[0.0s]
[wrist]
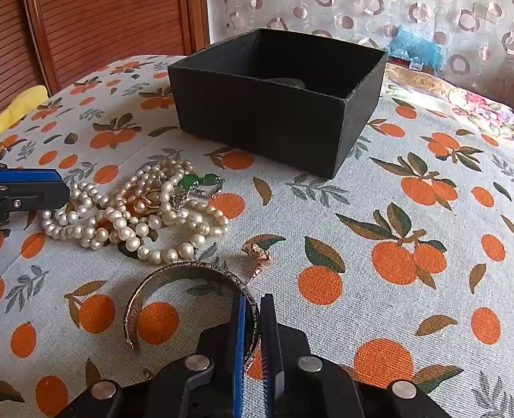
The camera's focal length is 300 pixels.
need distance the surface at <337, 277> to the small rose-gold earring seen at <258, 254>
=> Roughly 40 mm.
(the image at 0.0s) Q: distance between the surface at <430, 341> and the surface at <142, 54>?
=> Around 1263 mm.
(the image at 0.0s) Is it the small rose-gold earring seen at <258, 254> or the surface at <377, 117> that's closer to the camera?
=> It's the small rose-gold earring seen at <258, 254>.
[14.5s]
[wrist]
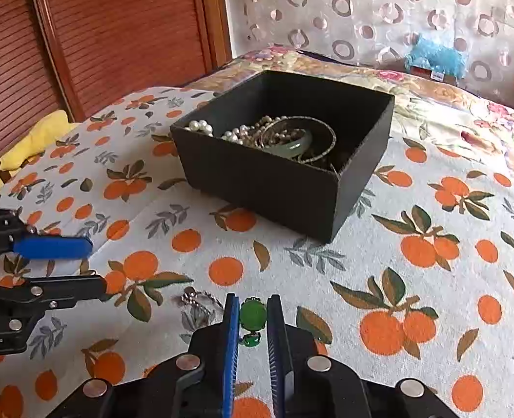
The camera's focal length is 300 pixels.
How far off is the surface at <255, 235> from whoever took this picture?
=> I'd say 200 mm.
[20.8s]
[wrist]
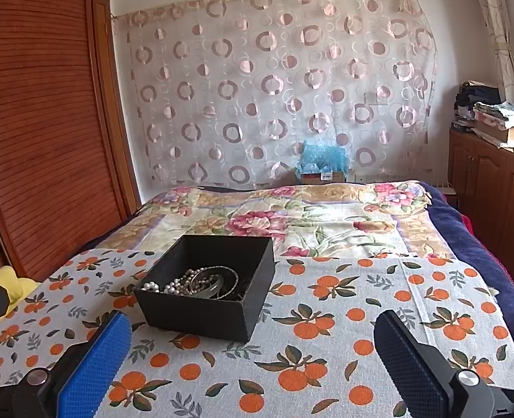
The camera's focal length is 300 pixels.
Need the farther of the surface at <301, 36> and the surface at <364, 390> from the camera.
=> the surface at <301, 36>
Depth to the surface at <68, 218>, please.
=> The surface at <68, 218> sits about 1063 mm away.
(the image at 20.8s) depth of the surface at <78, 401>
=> I'd estimate 60 mm.
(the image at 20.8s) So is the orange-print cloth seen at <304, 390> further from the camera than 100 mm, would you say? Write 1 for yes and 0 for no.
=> 1
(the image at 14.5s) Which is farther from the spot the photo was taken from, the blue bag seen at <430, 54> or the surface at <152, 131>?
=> the blue bag seen at <430, 54>
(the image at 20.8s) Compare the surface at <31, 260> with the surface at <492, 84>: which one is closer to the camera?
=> It's the surface at <31, 260>.
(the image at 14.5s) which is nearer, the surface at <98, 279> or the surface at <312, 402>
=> The surface at <312, 402>, it seems.
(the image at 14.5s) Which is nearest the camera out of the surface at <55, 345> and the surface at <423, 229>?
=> The surface at <55, 345> is nearer.
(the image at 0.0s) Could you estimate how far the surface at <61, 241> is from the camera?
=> 158 mm from the camera.
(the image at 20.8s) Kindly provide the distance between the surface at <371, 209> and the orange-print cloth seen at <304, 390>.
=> Looks like 1134 mm.
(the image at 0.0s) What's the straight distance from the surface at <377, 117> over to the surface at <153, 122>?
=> Estimated: 198 mm.
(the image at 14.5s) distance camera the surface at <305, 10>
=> The depth is 1735 mm.
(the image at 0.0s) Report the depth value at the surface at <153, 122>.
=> Roughly 248 mm from the viewpoint.
